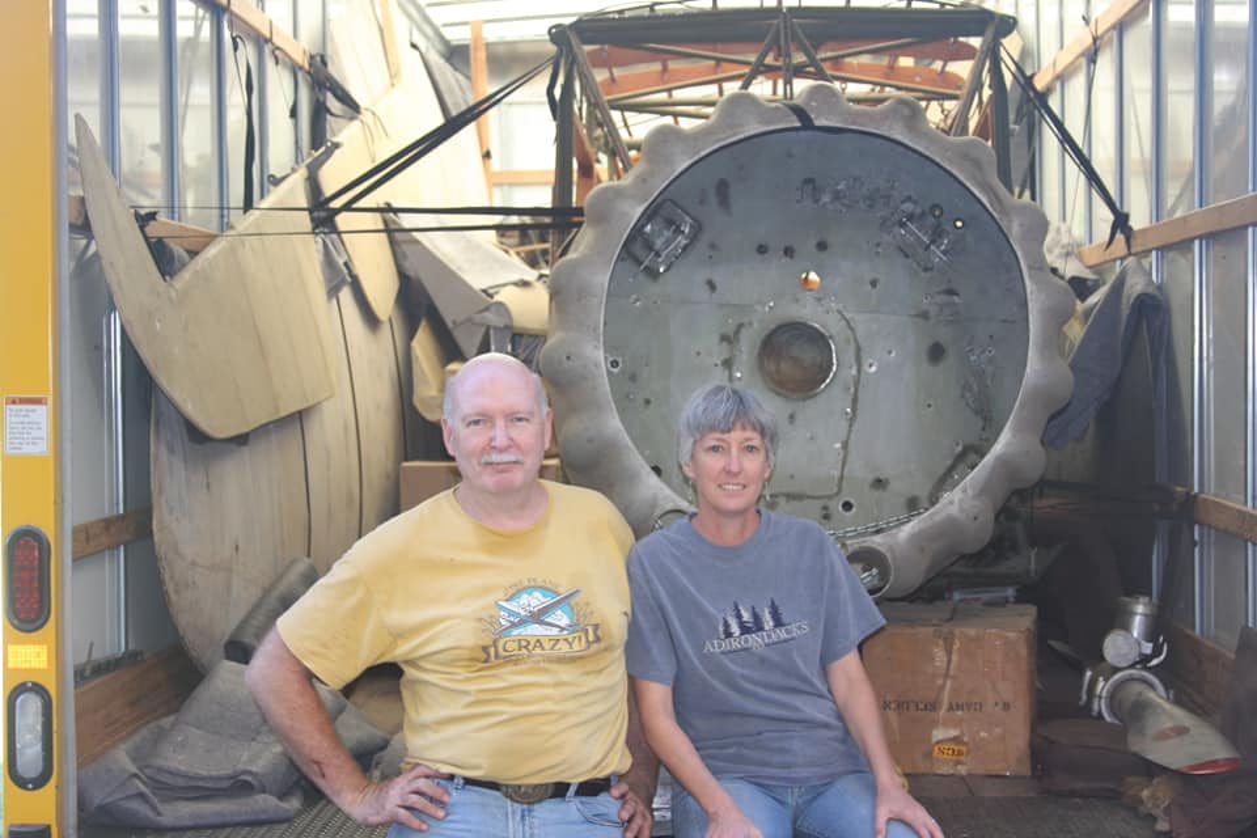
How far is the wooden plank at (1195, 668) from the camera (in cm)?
427.0
